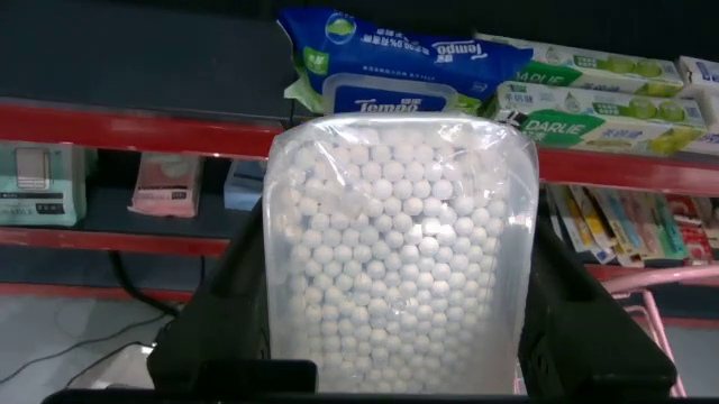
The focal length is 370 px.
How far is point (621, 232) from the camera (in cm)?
81.9
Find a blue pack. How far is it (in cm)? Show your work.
Location: (373, 69)
Opposite edges: (296, 60), (529, 60)
Apparent size = 529 - 296 = 233 px
Real size: about 18.6 cm
Depth = focal length * real size / apparent size = 370 * 18.6 / 233 = 29.5 cm
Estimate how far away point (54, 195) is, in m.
0.690
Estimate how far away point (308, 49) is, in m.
0.285
